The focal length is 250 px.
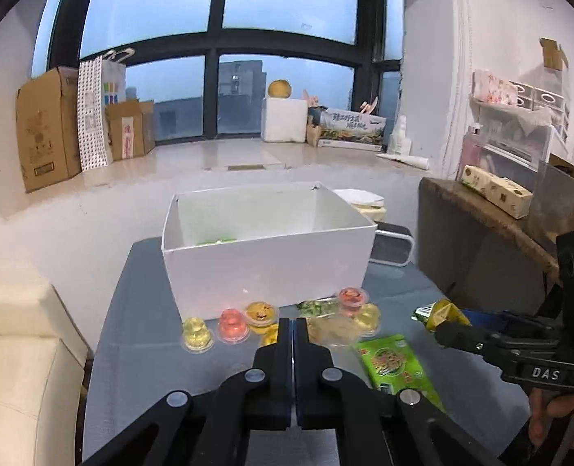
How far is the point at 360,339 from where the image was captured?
30.3 cm

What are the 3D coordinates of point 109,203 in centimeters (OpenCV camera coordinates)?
(-42.9, -8.4, 49.6)

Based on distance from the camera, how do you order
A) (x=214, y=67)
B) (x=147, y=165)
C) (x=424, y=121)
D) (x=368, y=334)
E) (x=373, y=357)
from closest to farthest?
(x=373, y=357) → (x=368, y=334) → (x=147, y=165) → (x=424, y=121) → (x=214, y=67)

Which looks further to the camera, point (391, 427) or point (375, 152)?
point (375, 152)

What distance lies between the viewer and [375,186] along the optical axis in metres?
0.700

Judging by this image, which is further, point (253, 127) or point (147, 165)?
point (253, 127)

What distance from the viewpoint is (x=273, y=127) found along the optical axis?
0.899 metres

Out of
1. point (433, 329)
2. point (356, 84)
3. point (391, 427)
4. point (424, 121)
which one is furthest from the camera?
point (356, 84)

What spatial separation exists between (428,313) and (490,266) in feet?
4.082

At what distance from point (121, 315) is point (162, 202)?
310 mm

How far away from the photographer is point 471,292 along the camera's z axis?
1.093 metres

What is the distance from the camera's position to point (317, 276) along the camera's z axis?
344mm

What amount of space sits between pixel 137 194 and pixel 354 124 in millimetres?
799

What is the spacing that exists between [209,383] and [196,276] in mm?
128

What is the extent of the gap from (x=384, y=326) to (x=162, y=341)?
0.309 metres

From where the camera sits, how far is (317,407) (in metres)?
0.062

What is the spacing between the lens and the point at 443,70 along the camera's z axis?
0.604 meters

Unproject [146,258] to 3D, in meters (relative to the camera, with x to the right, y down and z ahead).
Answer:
(-0.279, 0.045, 0.442)

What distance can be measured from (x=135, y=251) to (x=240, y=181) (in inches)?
11.39

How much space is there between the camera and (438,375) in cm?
24.3

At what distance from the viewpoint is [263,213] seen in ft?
1.627

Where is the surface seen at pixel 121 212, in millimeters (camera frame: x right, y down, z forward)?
(-404, -60, 517)
